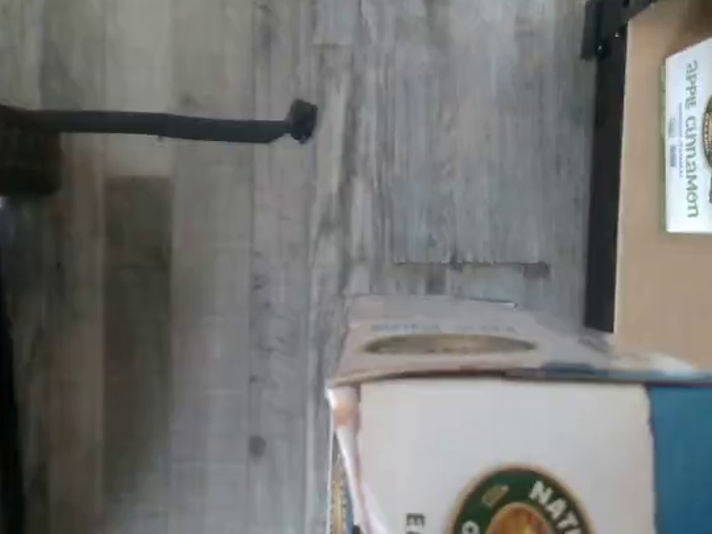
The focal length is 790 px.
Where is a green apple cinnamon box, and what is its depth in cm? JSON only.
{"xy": [708, 79], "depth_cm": 50.6}
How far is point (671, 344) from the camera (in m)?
0.580
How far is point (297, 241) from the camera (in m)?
0.656
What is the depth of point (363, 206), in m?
0.656
